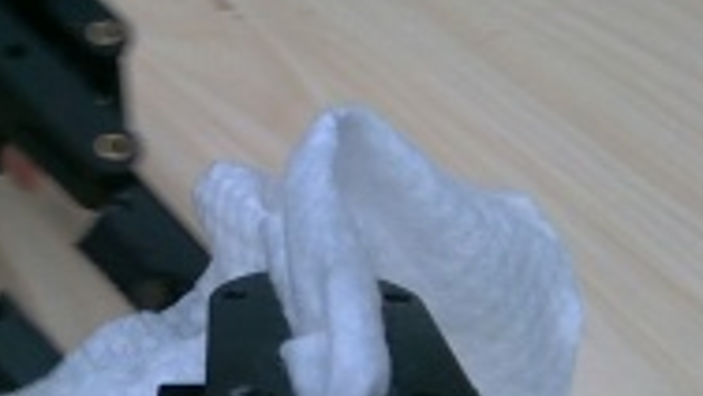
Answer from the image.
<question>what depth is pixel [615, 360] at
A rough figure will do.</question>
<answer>21 cm</answer>
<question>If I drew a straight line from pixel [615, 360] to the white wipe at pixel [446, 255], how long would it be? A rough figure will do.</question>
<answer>12 cm</answer>
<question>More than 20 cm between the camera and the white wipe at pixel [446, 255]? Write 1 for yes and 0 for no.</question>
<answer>0</answer>
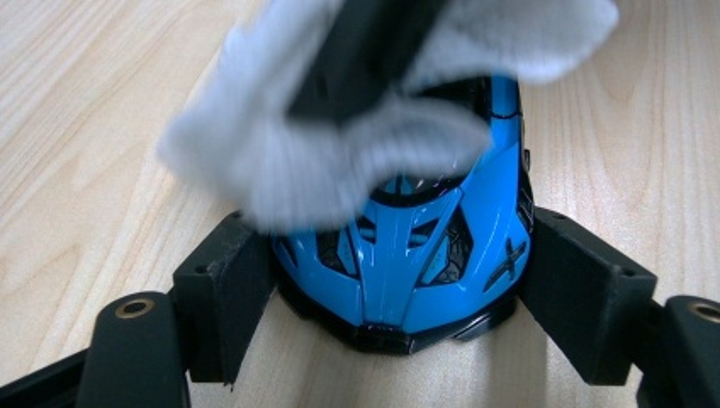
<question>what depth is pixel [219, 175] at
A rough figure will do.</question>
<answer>7 cm</answer>
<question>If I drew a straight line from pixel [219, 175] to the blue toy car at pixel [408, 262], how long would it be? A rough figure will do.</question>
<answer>4 cm</answer>
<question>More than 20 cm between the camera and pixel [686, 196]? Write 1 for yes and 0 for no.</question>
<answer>0</answer>
